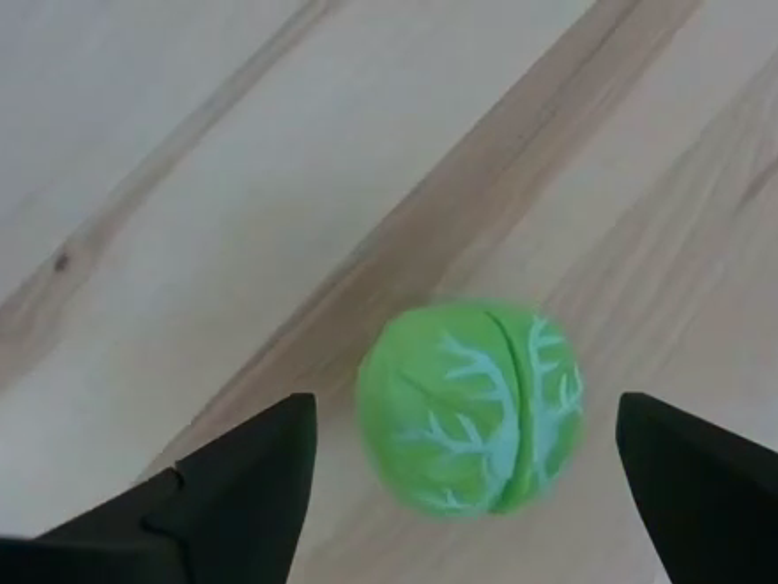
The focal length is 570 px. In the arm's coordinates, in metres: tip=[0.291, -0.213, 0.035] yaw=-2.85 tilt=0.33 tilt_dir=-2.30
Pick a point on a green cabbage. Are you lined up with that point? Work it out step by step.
Green cabbage: pixel (469, 411)
Spot straight below the gripper: (472, 421)
Gap right in the picture ≈ 0.000 m
Gap up in the picture ≈ 0.002 m
Picture right, in the arm's axes = (cos(yaw), sin(yaw)) = (cos(-2.85), sin(-2.85)) = (-0.958, -0.287)
Picture up, in the arm's axes = (-sin(yaw), cos(yaw)) = (0.287, -0.958)
Move = gap right × picture right + gap up × picture up = 0.000 × (-0.958, -0.287) + 0.002 × (0.287, -0.958) = (0.001, -0.002) m
Goal = tip + move = (0.291, -0.213) + (0.001, -0.002) = (0.292, -0.215) m
Distance to move = √(0.001² + (-0.002)²) = 0.002 m
Lined up (within 0.02 m)? 0.002 < 0.02, so yes
